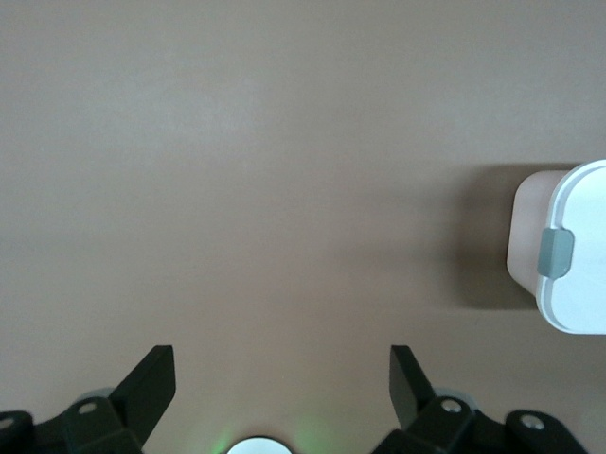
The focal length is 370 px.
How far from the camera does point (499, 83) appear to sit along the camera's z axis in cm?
56.7

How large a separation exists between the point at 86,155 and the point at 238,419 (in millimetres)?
553

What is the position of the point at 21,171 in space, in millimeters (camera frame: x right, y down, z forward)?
(-487, -102, 622)

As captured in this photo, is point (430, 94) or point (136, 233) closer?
point (430, 94)

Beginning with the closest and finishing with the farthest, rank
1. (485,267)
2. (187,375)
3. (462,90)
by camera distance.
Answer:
(462,90), (485,267), (187,375)

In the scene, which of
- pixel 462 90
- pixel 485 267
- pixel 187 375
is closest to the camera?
pixel 462 90

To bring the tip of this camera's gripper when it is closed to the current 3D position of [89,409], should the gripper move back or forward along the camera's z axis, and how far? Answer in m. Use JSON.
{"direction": "back", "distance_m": 0.060}

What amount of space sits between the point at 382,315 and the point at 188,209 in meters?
0.383

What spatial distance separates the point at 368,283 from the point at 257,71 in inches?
15.57

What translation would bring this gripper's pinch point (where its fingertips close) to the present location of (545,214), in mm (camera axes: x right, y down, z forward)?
(335, -85, 328)

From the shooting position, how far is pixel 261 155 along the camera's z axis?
23.72 inches

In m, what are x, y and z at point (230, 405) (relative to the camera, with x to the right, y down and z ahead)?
(-0.144, 0.333, 0.697)

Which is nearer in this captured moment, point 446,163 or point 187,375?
point 446,163

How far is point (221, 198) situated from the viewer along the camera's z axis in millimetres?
619

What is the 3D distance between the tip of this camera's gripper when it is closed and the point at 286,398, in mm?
584

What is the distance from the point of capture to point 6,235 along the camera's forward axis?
25.42 inches

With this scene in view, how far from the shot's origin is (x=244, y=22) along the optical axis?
56.3cm

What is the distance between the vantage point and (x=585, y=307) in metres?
0.487

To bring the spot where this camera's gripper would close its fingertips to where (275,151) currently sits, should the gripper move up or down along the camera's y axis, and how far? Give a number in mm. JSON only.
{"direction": "up", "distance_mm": 192}

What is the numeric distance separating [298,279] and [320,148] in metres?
0.226

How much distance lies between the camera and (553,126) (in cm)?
57.6

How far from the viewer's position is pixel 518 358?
0.657 meters

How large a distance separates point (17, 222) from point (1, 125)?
0.165 metres

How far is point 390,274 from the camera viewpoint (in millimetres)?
634

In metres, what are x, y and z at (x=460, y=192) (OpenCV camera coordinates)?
(0.255, -0.064, 0.602)

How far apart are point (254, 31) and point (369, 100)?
20.9cm
